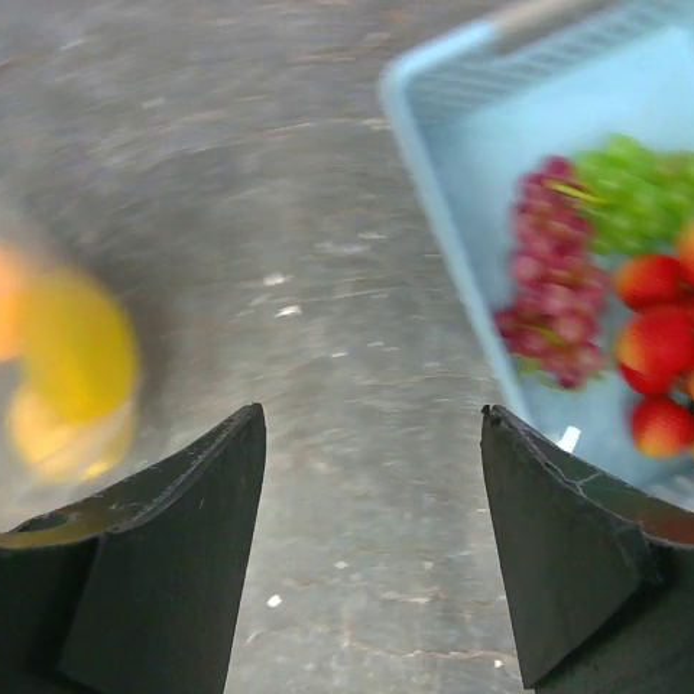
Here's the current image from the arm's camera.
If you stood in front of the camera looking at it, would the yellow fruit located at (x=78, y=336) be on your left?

no

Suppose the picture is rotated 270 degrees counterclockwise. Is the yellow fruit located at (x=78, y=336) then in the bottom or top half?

top

